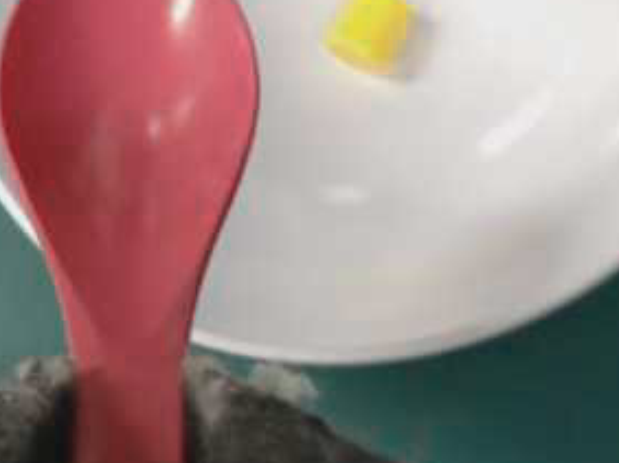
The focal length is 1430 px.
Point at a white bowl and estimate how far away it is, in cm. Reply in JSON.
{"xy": [602, 233], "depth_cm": 24.9}
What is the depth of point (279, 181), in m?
0.306
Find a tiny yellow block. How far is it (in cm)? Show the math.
Position in the image: (372, 27)
Edges: (337, 14), (409, 40)
Span in pixels = sqrt((409 - 337)**2 + (40 - 14)**2) = 77 px
Actual span ~ 1.6 cm
Distance from the camera = focal length * actual span / span in pixels = 1430 * 1.6 / 77 = 29.7 cm
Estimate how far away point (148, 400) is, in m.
0.160
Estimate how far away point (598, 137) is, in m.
0.276
